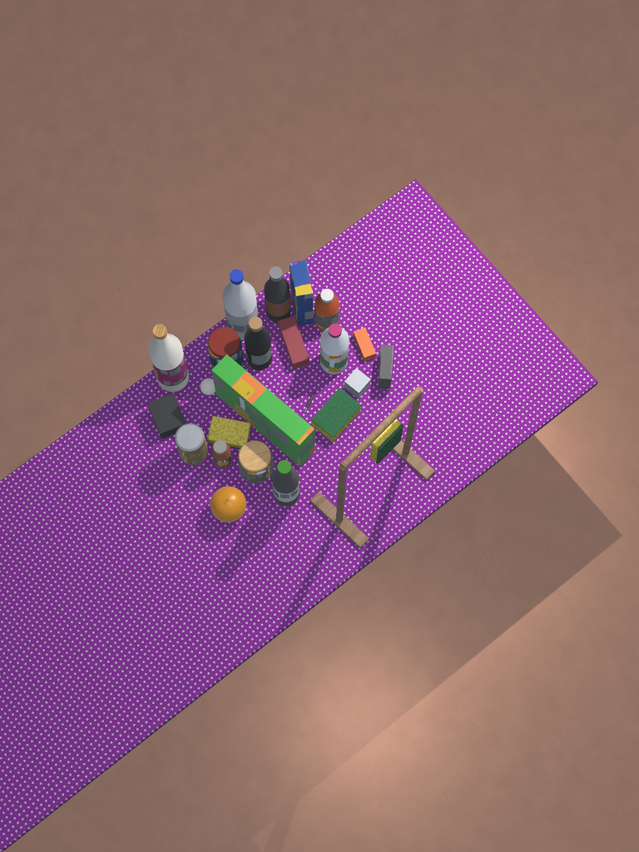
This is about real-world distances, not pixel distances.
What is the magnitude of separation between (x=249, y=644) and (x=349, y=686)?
27.44 inches

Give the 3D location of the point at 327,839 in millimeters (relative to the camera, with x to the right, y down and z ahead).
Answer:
(20, 1073, 3672)

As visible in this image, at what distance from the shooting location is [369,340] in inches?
132.11

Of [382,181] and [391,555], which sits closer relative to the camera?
[391,555]

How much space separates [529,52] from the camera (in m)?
4.369

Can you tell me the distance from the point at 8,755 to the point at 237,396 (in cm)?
93.3

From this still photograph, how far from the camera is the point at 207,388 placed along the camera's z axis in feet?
10.858

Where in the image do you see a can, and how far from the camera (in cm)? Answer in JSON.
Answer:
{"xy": [191, 443], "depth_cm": 318.1}

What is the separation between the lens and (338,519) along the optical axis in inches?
126.58

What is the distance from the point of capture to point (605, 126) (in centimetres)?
429.3

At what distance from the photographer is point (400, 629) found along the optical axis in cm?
383.6

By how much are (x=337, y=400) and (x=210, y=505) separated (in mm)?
384

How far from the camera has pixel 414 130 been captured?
4.288m

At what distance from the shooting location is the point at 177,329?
4094 millimetres

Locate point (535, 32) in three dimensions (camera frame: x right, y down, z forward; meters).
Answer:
(0.669, -1.221, 4.391)

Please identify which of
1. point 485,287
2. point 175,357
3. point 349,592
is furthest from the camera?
point 349,592

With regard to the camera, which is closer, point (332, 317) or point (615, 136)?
point (332, 317)

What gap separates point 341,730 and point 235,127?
182.0cm

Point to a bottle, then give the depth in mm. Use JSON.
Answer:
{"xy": [221, 454], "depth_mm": 3207}
